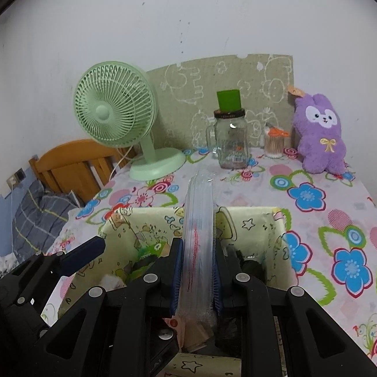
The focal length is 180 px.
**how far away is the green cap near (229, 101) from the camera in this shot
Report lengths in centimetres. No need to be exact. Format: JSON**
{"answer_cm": 34}

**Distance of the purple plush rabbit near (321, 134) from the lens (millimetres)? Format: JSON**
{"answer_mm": 310}

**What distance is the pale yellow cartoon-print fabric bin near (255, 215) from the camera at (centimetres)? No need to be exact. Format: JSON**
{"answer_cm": 17}

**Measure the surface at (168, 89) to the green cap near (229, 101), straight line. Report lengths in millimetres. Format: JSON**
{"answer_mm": 236}

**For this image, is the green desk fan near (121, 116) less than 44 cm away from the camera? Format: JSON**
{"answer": true}

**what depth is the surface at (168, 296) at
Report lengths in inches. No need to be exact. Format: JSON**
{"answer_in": 3}

